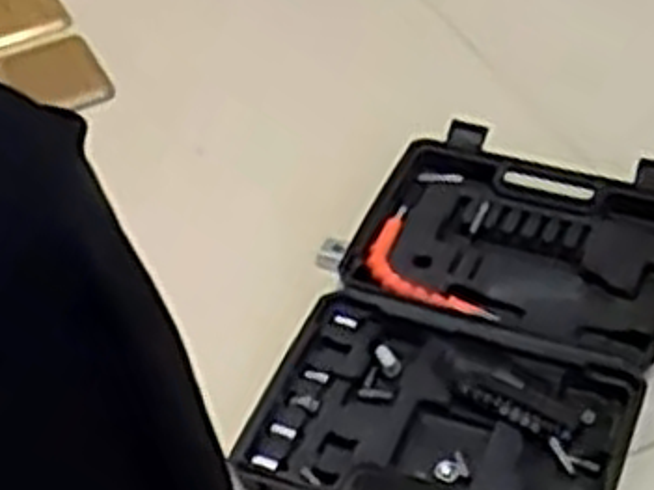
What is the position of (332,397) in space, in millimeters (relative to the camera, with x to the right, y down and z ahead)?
(4, 109, 899)

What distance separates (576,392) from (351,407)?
0.160 m

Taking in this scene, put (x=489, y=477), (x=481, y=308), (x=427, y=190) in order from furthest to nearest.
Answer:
(x=427, y=190) > (x=481, y=308) > (x=489, y=477)

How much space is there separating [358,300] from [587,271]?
0.594 ft

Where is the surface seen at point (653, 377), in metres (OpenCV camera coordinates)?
(0.237, 0.097, 0.931)

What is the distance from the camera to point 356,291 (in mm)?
961

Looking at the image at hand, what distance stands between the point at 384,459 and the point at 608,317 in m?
0.212

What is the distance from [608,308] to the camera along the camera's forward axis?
955 millimetres

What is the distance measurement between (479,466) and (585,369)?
11.5cm

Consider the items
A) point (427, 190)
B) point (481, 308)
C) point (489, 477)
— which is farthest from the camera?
point (427, 190)

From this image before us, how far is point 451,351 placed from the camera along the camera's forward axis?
0.924m

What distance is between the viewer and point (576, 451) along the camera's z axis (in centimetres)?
86.2

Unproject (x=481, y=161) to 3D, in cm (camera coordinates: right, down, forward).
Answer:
(12.7, -6.9, 105.9)

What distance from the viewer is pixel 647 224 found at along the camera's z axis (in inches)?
40.14

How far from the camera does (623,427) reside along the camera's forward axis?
878 millimetres

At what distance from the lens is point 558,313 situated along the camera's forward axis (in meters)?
0.940

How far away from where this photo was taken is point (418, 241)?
1013 mm

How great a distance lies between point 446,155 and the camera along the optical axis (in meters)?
1.071

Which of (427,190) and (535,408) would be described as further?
(427,190)

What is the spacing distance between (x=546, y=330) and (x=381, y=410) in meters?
0.136

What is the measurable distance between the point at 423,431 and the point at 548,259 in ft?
0.634
